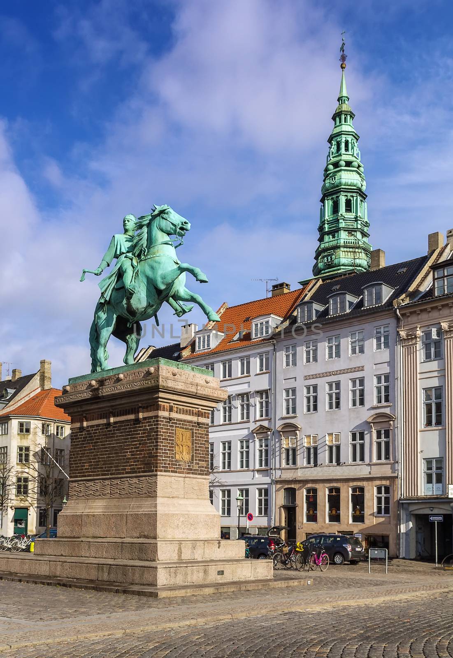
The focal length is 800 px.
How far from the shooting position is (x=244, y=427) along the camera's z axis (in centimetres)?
5762

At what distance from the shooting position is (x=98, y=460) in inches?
840

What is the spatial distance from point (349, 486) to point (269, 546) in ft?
43.9

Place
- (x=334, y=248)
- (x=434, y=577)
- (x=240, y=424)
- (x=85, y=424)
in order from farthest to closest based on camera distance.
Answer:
(x=334, y=248), (x=240, y=424), (x=434, y=577), (x=85, y=424)

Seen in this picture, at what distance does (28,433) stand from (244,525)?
1053 inches

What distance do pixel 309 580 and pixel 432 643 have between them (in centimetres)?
912

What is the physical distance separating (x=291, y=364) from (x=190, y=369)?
34.9 metres

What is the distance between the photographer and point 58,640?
36.4ft

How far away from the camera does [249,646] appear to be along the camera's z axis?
36.0 ft

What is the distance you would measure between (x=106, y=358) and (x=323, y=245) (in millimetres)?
57783

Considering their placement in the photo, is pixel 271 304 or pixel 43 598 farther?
pixel 271 304

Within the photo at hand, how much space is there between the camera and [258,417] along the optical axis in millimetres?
56969

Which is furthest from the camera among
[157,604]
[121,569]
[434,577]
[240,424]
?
[240,424]

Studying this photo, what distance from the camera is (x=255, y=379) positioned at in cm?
5772

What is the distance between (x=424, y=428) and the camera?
46500mm

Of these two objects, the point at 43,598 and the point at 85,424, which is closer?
the point at 43,598

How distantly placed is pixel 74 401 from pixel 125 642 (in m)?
11.9

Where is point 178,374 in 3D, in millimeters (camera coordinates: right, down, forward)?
(-1224, 1166, 20406)

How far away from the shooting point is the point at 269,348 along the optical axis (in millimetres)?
57000

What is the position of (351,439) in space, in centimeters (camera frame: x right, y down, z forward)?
(796, 700, 5044)

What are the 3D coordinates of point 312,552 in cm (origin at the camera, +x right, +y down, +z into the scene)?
(377, 973, 3469)

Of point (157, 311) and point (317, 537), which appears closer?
point (157, 311)

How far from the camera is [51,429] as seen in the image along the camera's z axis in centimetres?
7500
